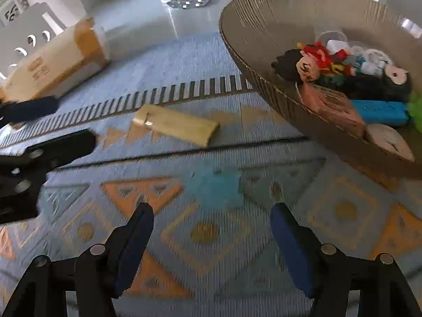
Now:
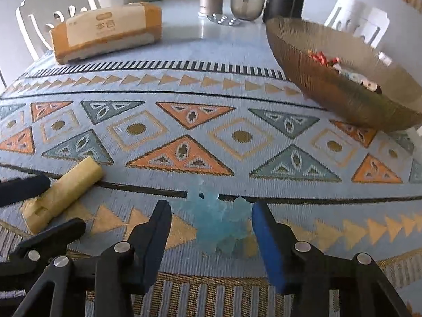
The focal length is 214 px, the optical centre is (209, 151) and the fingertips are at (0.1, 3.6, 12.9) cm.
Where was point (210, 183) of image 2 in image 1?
[167, 312]
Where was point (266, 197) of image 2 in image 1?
out of view
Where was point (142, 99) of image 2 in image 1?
[87, 180]
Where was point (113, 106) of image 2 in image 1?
[63, 194]
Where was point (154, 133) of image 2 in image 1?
[103, 237]
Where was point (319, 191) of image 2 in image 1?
[311, 302]
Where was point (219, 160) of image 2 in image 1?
[176, 278]
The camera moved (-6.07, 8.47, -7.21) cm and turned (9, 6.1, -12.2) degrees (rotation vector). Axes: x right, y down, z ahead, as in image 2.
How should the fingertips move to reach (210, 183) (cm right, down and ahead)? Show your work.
Match in image 1: (167, 312)
Lens distortion: too large to triangulate
Depth by eye ≈ 16.0 cm
Right of the camera = (x - centre x) * depth / focal length = (210 - 209) * 16.0 / 214 = 0.1 cm
Down from the camera = (y - centre y) * depth / focal length = (183 - 151) * 16.0 / 214 = 2.4 cm
Offset = (right, down, depth) - fingertips = (0.1, 2.4, 16.0) - (0.1, 3.6, 12.9) = (0.0, -1.2, 3.1) cm
Is that point where the fingertips would close? no
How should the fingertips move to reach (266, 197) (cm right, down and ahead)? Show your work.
Match in image 1: out of view, so can't triangulate
Depth by eye ≈ 15.4 cm
Right of the camera ≈ 4.3 cm
Down from the camera ≈ 3.4 cm
Offset = (right, down, depth) - fingertips = (4.3, 3.4, 15.4) - (0.1, 3.6, 12.9) = (4.2, -0.2, 2.5) cm
Is that point where the fingertips would close? no
